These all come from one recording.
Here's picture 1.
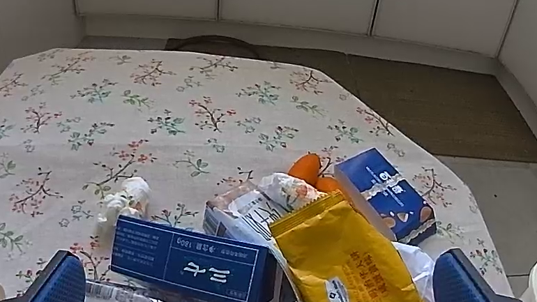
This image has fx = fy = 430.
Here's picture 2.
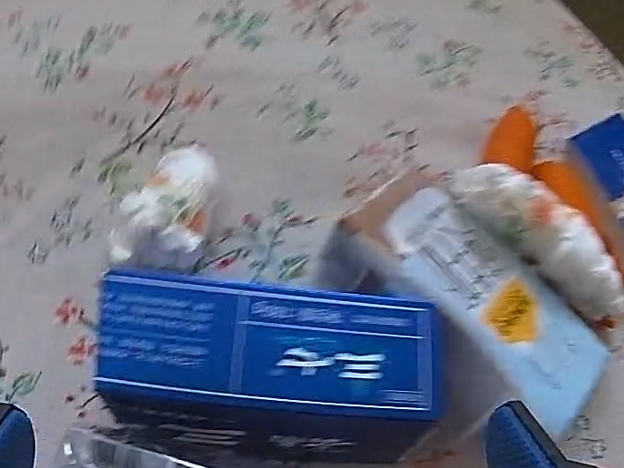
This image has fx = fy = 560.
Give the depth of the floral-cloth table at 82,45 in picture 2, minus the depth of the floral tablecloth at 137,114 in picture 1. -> -0.190 m.
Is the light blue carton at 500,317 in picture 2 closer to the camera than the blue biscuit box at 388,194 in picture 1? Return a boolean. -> True
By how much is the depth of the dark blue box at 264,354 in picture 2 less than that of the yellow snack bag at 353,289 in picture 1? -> 0.108 m.
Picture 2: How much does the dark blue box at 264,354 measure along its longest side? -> Approx. 0.107 m.
